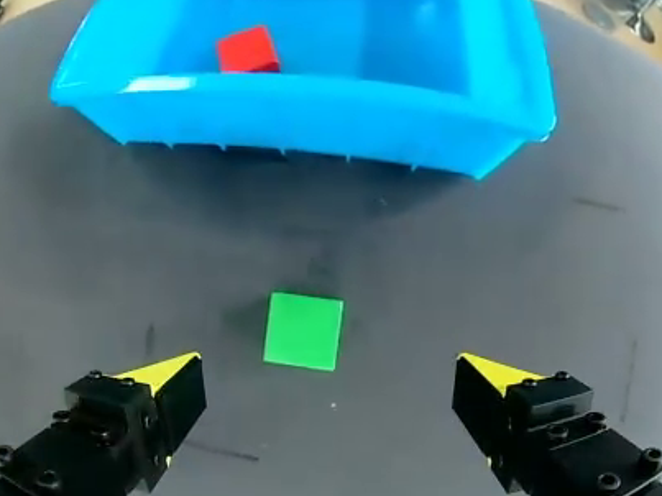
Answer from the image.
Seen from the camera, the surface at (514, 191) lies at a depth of 17.4 cm.
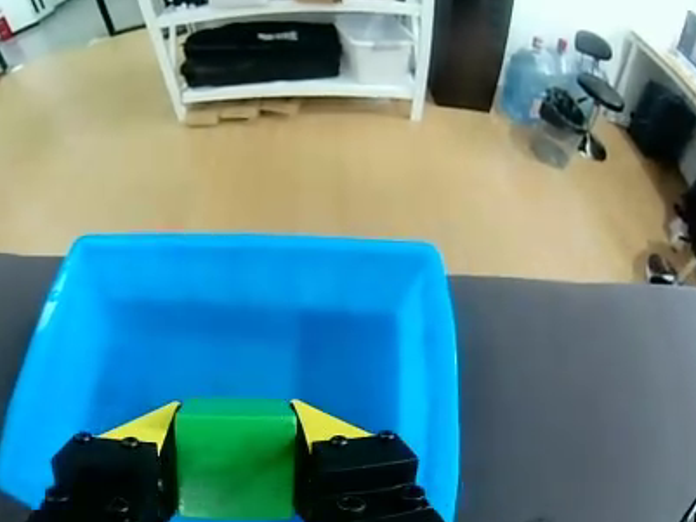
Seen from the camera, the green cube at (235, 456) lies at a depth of 8.6 cm.
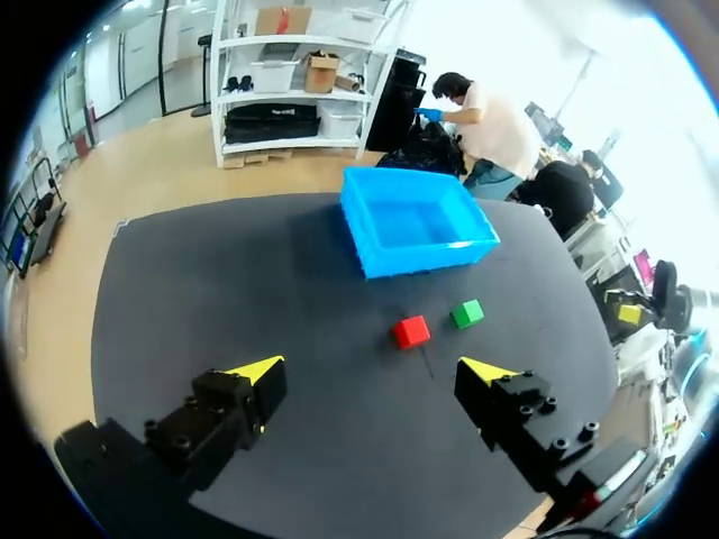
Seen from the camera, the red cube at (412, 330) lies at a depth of 27.0 cm.
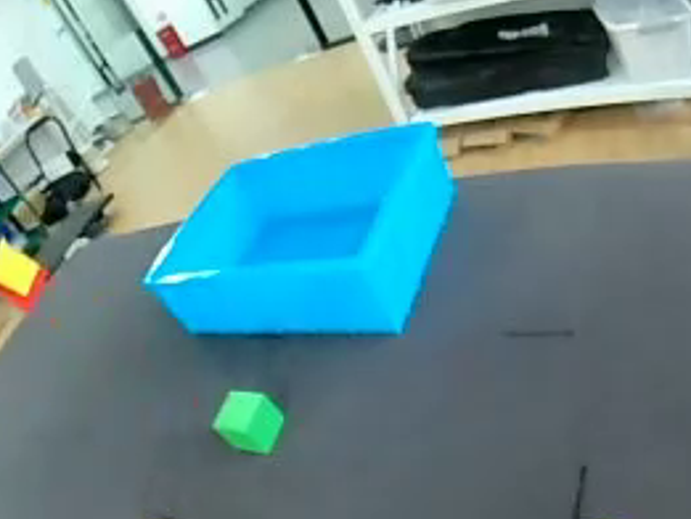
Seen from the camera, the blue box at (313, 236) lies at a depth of 52.7 cm.
